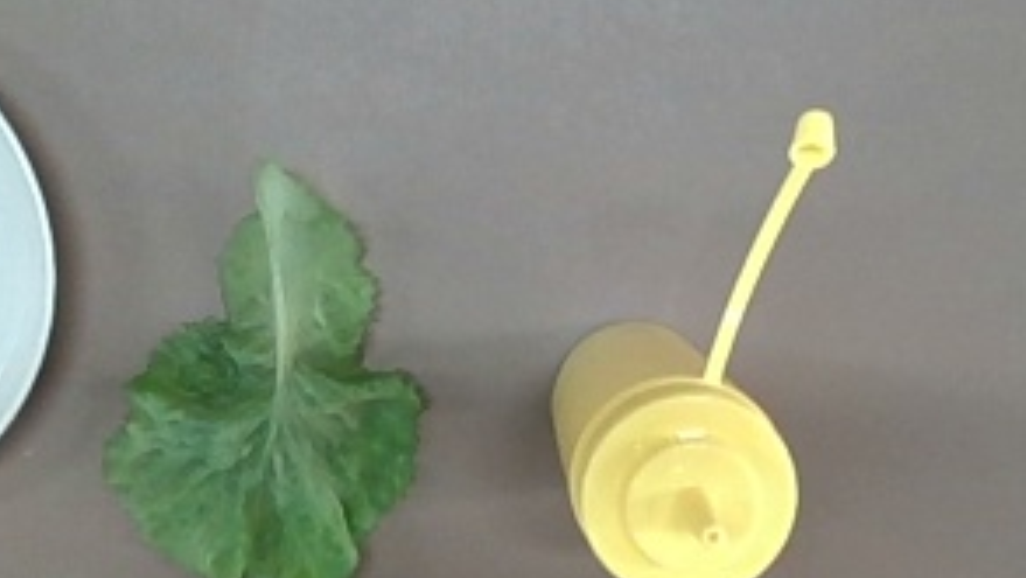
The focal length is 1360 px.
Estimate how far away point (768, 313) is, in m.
0.536
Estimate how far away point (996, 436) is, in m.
0.544
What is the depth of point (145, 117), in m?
0.527
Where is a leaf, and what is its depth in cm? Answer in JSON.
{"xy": [264, 450], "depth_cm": 53.7}
